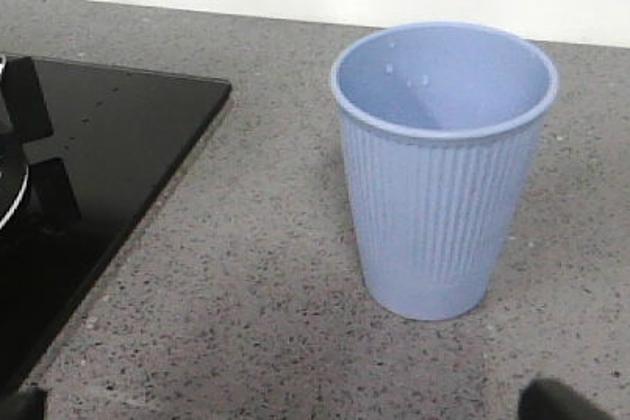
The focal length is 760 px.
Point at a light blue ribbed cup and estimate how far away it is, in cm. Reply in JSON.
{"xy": [446, 102], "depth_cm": 32.1}
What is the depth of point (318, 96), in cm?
47.4
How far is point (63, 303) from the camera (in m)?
0.343
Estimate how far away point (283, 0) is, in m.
0.548
